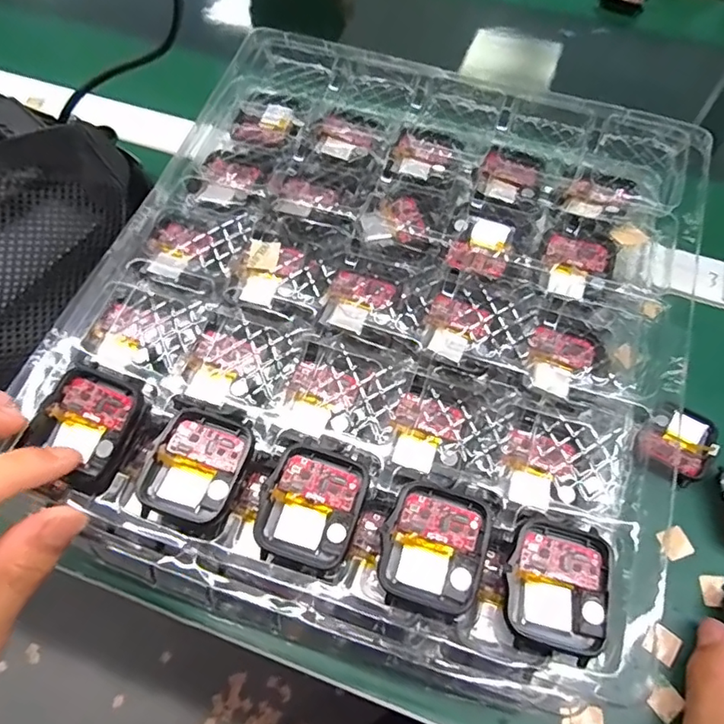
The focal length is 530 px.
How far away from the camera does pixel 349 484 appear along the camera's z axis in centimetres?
21.1

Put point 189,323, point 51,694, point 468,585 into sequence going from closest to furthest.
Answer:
point 468,585 → point 189,323 → point 51,694

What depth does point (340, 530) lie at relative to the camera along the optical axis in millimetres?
203

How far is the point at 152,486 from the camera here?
21.7cm

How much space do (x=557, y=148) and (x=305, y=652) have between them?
30.3 cm

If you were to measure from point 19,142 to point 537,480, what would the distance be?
1.067 ft

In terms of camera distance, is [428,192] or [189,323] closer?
[189,323]

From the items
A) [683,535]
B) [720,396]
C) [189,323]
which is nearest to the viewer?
[189,323]

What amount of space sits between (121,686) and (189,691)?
0.361 ft

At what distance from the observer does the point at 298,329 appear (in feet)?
0.82

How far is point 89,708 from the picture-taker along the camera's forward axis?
850 millimetres

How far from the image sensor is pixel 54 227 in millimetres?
315

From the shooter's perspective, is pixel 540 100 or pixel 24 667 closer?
pixel 540 100

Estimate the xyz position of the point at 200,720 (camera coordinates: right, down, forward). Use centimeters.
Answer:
(-25.9, 57.8, 84.7)

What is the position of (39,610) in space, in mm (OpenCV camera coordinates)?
(-544, 420, 902)

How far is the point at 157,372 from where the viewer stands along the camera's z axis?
9.72 inches

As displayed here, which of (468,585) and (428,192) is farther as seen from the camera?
(428,192)

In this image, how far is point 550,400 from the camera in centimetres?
23.5

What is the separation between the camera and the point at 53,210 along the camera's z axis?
0.32 meters

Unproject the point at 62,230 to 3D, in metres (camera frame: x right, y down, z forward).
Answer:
(-0.174, -0.076, 0.318)

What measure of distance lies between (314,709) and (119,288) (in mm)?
832

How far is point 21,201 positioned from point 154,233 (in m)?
0.08

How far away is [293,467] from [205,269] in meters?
0.12
